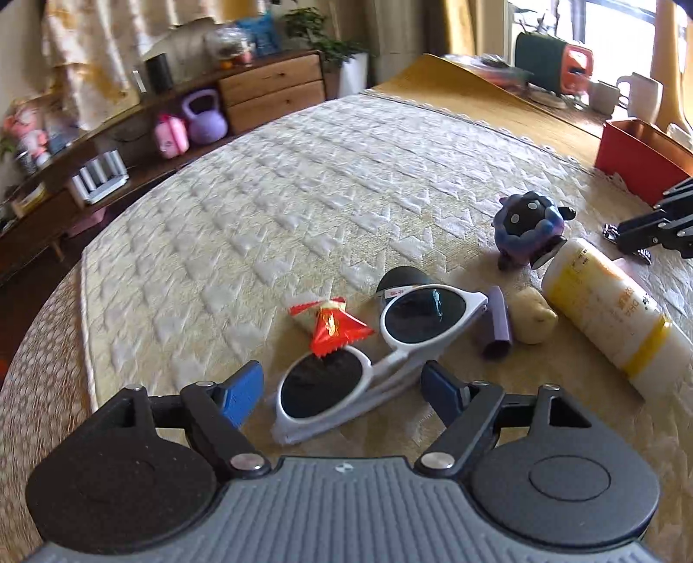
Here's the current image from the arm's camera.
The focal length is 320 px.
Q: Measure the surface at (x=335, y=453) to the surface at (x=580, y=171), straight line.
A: about 381 millimetres
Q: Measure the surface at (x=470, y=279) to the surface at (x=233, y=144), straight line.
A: about 375 millimetres
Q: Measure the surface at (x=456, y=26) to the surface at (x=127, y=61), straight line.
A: about 1605 millimetres
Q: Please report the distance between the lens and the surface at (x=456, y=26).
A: about 1161 millimetres
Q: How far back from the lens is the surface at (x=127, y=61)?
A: about 968 millimetres
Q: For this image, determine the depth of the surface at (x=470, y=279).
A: about 201 millimetres
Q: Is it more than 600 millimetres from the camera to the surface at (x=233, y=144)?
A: no
